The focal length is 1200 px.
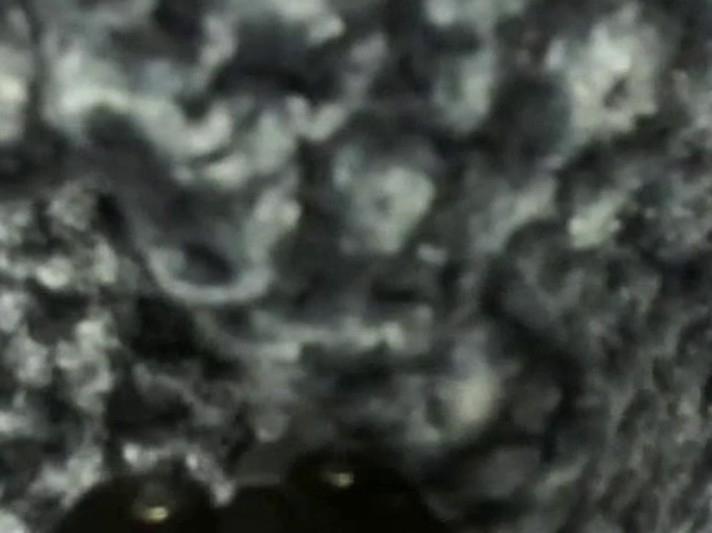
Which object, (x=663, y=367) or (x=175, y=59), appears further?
(x=663, y=367)

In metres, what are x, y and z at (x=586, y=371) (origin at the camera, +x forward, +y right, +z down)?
(0.116, 0.022, 0.010)

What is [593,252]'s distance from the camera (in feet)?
0.357

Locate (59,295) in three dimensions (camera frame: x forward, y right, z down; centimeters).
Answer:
(15.3, -3.8, 0.4)

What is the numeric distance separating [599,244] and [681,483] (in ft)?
0.165

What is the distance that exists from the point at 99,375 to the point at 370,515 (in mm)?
55

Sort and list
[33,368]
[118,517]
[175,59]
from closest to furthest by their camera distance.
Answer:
1. [175,59]
2. [118,517]
3. [33,368]

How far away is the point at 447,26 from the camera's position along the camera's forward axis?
0.087 m

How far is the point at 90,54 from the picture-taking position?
0.279ft

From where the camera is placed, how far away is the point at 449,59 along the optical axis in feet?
0.291

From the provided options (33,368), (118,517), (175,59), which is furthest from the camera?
(33,368)

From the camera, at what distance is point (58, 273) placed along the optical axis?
15.3 cm

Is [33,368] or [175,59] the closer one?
[175,59]

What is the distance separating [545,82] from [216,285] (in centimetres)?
3.1

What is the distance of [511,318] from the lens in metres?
0.108

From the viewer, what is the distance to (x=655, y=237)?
11.3 cm

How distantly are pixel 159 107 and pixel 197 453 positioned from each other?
8.1 cm

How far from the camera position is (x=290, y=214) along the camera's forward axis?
0.094m

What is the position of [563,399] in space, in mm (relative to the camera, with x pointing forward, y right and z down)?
(115, 20, 13)

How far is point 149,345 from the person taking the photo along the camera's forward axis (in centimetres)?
15.5

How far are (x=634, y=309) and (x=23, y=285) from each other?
7.8 cm

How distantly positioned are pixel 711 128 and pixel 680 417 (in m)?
0.047
